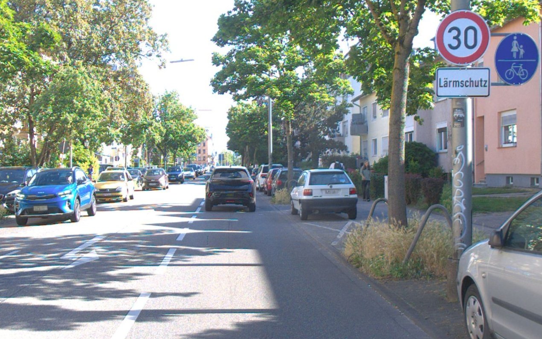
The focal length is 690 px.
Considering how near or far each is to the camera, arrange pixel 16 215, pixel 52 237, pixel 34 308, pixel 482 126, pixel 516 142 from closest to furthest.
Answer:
pixel 34 308 < pixel 52 237 < pixel 16 215 < pixel 516 142 < pixel 482 126

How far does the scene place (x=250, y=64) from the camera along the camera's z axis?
27513 mm

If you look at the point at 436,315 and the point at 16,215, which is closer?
the point at 436,315

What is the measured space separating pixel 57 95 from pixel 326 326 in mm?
30000

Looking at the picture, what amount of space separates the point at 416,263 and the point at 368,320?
9.04 ft

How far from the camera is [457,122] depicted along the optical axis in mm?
41451

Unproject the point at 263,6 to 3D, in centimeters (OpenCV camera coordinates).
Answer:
(-16, -340, 1512)

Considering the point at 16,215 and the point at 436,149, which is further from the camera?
the point at 436,149

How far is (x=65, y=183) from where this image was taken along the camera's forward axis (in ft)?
65.7

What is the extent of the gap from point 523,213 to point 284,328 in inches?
98.5

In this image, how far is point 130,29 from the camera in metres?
41.8

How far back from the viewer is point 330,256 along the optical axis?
482 inches

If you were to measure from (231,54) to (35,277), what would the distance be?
20661 mm

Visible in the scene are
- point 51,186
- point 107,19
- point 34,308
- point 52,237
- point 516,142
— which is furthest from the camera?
point 107,19

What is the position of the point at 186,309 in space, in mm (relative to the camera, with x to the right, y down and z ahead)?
(-908, 1427, 7340)

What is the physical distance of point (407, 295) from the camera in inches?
335

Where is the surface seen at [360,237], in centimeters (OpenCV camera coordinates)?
(152, 110, 1192)

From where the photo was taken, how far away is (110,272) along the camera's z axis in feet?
32.0

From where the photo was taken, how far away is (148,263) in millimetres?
10696

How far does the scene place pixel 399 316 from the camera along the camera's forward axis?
744cm

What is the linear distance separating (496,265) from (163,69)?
41473mm

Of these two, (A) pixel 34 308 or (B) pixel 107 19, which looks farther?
(B) pixel 107 19

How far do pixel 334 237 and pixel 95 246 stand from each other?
17.7 feet
